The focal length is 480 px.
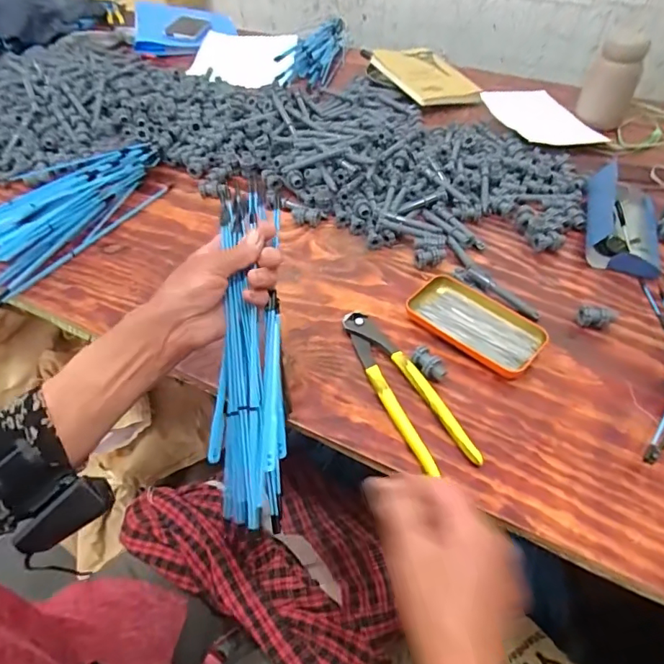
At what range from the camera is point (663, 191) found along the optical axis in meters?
0.742

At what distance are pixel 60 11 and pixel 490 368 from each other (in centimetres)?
173.2

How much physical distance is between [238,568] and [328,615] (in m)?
0.114

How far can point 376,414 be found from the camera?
470mm

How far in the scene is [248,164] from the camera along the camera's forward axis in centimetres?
76.8

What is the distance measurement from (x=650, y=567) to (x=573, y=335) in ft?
0.818

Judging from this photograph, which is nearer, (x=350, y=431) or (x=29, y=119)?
(x=350, y=431)

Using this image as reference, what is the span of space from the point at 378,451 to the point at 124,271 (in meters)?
0.410

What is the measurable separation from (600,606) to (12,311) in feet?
3.940

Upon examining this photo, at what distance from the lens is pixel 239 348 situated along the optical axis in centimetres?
45.6

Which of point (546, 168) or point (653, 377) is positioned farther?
point (546, 168)

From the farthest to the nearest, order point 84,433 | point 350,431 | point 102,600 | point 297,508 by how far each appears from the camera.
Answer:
point 297,508, point 102,600, point 350,431, point 84,433

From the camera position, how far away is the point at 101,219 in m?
0.706

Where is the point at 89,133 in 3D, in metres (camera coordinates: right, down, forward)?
(-0.428, -0.351, 0.845)

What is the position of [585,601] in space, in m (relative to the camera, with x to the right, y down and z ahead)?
(0.463, 0.493, 0.874)

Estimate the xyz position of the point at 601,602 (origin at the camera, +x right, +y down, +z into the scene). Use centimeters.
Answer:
(48.7, 48.8, 86.3)

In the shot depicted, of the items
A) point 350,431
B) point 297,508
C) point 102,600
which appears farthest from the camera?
point 297,508

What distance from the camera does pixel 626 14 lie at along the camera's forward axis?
1538mm

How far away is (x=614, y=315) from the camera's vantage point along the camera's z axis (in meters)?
0.549

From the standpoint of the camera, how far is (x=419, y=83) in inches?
37.86

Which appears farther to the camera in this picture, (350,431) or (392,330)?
(392,330)

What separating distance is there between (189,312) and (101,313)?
23.3cm

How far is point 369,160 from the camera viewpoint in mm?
713
